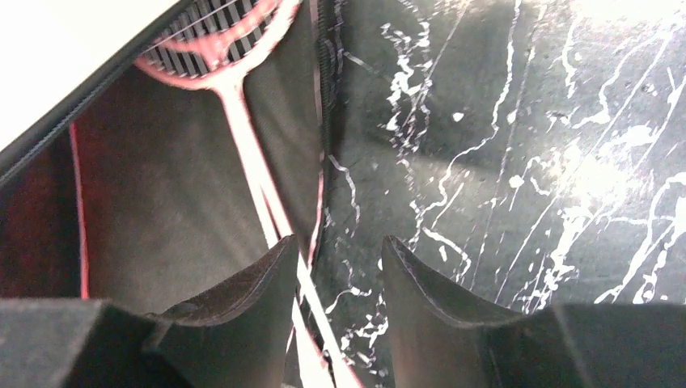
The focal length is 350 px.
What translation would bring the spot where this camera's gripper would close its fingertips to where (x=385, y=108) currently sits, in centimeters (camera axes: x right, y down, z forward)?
(2.6, -7.2, 5.4)

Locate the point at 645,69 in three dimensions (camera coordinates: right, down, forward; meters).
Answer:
(0.135, -0.057, 0.154)

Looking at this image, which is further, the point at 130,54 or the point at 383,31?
the point at 383,31

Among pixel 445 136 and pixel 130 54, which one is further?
pixel 445 136

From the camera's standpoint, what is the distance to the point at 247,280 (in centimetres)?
9.3

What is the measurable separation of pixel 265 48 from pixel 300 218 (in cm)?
11.7

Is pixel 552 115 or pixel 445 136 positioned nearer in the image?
pixel 552 115

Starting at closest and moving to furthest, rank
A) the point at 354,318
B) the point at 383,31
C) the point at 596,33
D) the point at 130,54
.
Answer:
the point at 130,54 < the point at 596,33 < the point at 383,31 < the point at 354,318

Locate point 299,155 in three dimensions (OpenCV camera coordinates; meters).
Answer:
(-0.030, -0.028, 0.237)

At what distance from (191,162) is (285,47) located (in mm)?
125

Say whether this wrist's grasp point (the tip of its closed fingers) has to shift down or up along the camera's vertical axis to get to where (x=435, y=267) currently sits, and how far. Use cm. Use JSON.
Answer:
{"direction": "down", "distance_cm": 2.7}

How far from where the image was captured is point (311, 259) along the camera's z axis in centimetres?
27.1

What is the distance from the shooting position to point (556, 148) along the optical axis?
0.589 ft

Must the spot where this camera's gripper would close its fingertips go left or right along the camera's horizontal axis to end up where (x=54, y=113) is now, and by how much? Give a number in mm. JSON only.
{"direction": "left", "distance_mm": 82}

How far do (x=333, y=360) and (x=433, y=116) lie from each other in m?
0.222

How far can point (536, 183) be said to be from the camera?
190mm

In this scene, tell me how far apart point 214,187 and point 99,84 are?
17.9 centimetres

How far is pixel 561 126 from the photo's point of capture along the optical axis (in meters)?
0.175

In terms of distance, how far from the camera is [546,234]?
20.0cm

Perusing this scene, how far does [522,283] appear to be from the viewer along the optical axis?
217mm

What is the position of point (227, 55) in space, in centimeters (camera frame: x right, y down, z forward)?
(-7.0, -8.6, 21.0)

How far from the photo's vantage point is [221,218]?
0.940ft

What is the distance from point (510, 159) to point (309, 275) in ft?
0.553

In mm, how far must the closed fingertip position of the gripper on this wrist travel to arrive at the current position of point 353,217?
94

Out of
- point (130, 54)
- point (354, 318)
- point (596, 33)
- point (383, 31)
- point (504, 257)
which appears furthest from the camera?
point (354, 318)

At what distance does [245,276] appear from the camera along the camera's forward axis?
0.097 meters
